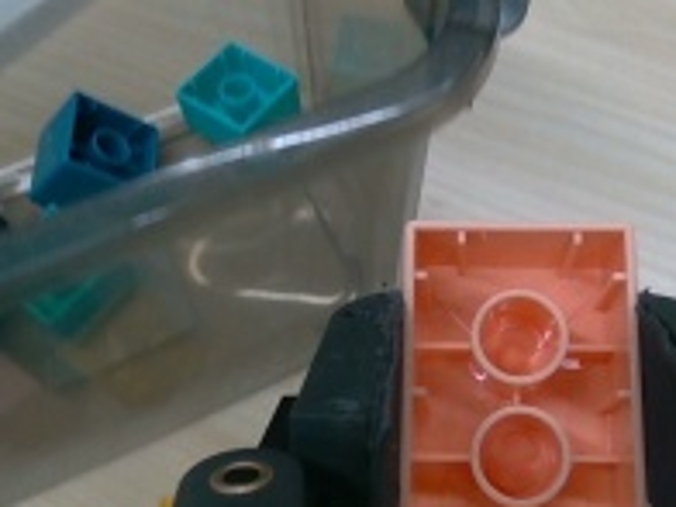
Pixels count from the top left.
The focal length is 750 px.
From the lens, the teal brick located at 239,91 is about two hundred ninety-four millimetres away.
From the lens, the wall located at 77,308 is about one hundred sixty-three millimetres away.
From the lens, the spot at pixel 294,108 is about two hundred ninety-five millimetres away.
